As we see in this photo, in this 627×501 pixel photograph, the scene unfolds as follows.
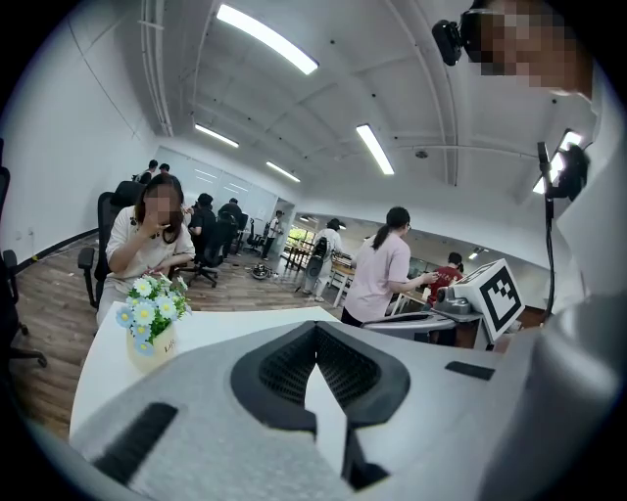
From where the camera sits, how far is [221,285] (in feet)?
6.873

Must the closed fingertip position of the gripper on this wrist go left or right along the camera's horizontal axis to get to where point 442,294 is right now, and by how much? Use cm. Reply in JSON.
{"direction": "right", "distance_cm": 15.8}

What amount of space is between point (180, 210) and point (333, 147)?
4140 millimetres

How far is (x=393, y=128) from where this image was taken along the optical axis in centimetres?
220.3

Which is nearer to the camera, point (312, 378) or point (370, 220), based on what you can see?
point (312, 378)

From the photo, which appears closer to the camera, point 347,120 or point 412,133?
point 412,133

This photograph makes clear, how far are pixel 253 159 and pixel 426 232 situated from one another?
5.629 meters

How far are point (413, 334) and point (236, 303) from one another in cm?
212.4

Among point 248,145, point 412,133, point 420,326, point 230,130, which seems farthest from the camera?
point 248,145

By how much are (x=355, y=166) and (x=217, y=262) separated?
169.70 inches

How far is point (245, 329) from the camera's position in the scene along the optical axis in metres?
0.430

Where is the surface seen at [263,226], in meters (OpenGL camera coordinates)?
(-1.908, 0.892, -5.362)

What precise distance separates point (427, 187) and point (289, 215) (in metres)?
4.673

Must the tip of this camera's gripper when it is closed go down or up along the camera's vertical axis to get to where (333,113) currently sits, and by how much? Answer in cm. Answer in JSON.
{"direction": "up", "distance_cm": 293.5}

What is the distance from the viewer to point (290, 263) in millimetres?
5182

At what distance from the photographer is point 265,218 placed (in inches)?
212.39

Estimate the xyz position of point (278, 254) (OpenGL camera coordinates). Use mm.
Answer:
(-1302, -176, -5399)

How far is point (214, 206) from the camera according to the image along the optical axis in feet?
13.325

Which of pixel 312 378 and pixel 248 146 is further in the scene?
pixel 248 146

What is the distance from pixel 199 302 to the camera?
1457 mm

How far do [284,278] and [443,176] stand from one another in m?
4.612

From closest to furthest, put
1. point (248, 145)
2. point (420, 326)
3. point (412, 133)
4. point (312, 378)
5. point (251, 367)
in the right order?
point (251, 367), point (420, 326), point (312, 378), point (412, 133), point (248, 145)

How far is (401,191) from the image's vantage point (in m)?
3.324

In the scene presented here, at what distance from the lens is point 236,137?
378.9 centimetres

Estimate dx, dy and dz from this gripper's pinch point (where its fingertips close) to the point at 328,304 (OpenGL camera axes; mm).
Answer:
(287, -1035, -2719)

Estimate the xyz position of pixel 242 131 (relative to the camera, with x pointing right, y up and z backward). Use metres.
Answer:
(-2.166, 3.615, -3.529)

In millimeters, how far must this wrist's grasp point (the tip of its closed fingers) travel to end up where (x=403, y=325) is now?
94
